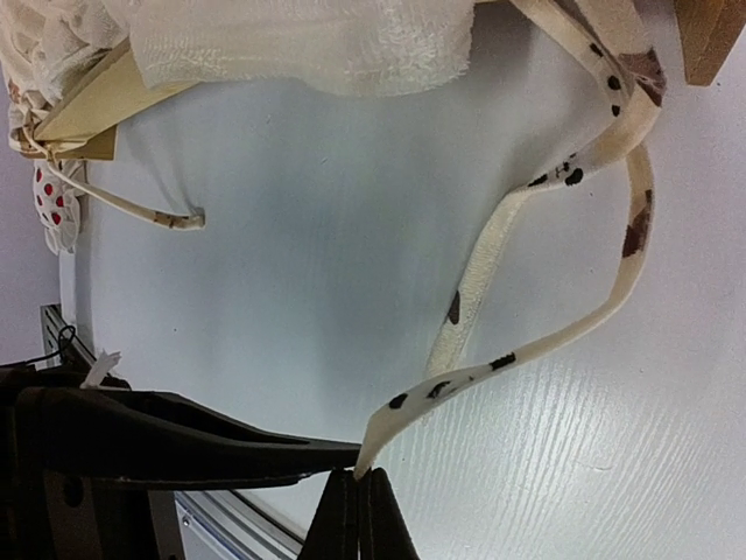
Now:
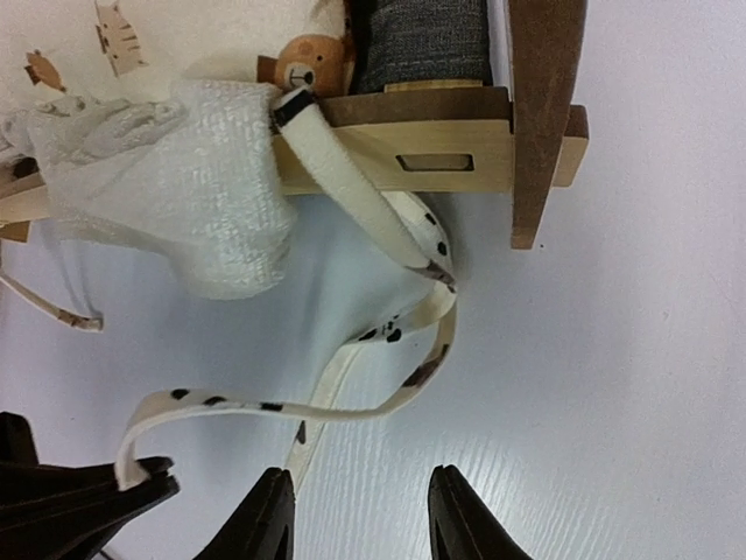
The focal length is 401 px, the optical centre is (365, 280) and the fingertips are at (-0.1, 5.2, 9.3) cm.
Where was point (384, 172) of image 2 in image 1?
out of view
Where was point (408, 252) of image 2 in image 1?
[627, 30]
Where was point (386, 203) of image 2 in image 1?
out of view
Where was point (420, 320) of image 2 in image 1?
[607, 154]
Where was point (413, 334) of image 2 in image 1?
[597, 173]
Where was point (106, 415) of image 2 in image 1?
[217, 324]
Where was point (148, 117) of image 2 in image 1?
out of view
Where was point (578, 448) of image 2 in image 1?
out of view
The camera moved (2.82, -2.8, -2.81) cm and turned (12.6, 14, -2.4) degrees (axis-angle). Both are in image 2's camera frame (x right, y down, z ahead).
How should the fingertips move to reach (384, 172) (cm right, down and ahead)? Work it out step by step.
Match in image 1: out of view, so can't triangulate
Estimated depth ≈ 12.3 cm
Right of the camera = (x - centre x) · depth / focal length = (384 - 365) · 12.3 / 401 = 0.6 cm
Down from the camera = (y - centre y) · depth / focal length = (172 - 280) · 12.3 / 401 = -3.3 cm
Offset = (right, down, depth) - fingertips = (0.6, -3.3, 12.3) - (-0.1, 5.2, 9.3) = (0.7, -8.5, 3.0) cm
Would closing now pinch that exact spot? no
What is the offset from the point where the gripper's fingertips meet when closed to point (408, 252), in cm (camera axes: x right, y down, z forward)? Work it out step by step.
Match in image 1: (627, 30)
Lens distortion: too large to triangulate
Estimated depth ≈ 11.1 cm
Right of the camera = (x - centre x) · depth / focal length = (408 - 365) · 11.1 / 401 = 1.2 cm
Down from the camera = (y - centre y) · depth / focal length = (252 - 280) · 11.1 / 401 = -0.8 cm
Offset = (right, down, depth) - fingertips = (1.2, -0.8, 11.1) - (-0.1, 5.2, 9.3) = (1.3, -6.0, 1.8) cm
Would closing now pinch that exact spot? no
